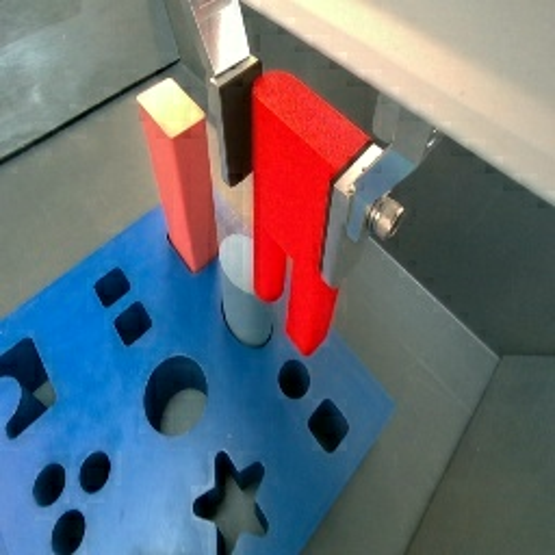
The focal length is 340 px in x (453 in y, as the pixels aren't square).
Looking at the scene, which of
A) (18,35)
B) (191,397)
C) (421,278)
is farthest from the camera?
(18,35)

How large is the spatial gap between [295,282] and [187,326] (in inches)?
4.87

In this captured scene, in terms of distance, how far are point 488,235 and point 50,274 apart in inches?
15.66

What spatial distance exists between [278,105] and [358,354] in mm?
219

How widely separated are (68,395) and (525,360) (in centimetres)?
35.9

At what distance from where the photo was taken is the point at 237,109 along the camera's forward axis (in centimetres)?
13.3

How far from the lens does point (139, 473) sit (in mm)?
210

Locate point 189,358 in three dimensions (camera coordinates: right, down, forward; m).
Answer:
(-0.059, 0.044, 0.246)

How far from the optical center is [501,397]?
27.4 centimetres

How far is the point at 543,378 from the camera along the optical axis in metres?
0.26

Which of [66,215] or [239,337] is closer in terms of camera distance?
[239,337]

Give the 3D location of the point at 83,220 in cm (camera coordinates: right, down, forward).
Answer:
(-20.0, -4.6, 35.8)

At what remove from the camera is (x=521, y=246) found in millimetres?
262

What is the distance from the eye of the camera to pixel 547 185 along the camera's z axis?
2.45 inches

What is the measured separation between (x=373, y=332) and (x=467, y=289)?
0.09 meters

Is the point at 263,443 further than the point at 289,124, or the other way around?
the point at 263,443

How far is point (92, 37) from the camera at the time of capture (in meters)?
0.43

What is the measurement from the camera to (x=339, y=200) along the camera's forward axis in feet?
0.35

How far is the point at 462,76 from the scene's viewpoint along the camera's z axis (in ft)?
0.21

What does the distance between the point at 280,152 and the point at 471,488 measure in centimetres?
23.2

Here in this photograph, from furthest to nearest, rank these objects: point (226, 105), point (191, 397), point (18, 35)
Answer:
point (18, 35) > point (191, 397) > point (226, 105)

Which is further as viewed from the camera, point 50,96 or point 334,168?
point 50,96

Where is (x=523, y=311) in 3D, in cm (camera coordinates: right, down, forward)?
(21.0, 2.1, 27.8)
